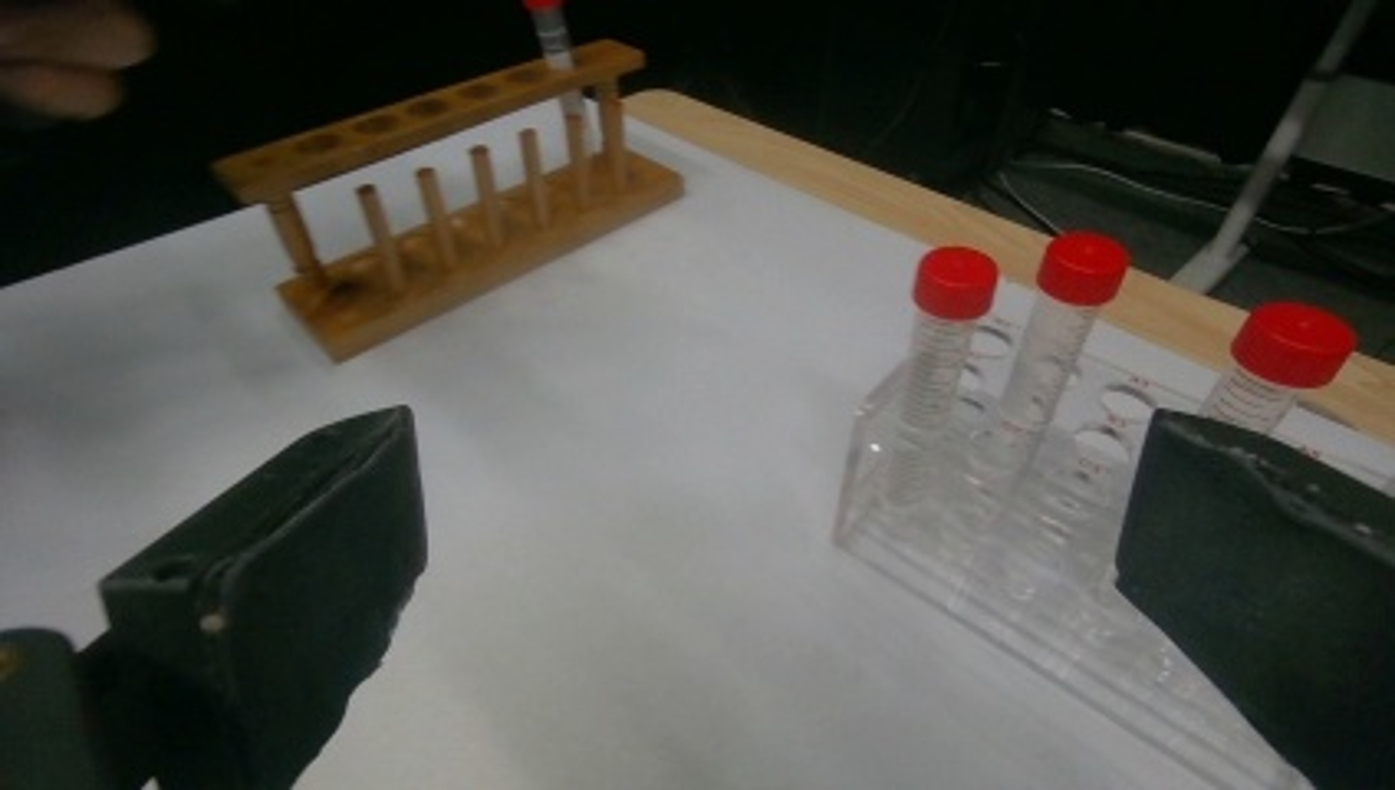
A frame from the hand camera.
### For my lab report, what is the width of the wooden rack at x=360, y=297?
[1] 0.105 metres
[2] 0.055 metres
[1]

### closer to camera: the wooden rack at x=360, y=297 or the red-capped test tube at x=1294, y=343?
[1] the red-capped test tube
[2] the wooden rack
[1]

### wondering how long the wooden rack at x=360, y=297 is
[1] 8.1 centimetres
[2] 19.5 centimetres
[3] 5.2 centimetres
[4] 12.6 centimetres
[2]

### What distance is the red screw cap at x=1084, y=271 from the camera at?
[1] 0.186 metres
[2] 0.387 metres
[1]

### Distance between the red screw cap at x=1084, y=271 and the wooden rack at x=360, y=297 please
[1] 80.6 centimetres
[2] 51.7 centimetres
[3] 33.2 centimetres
[3]

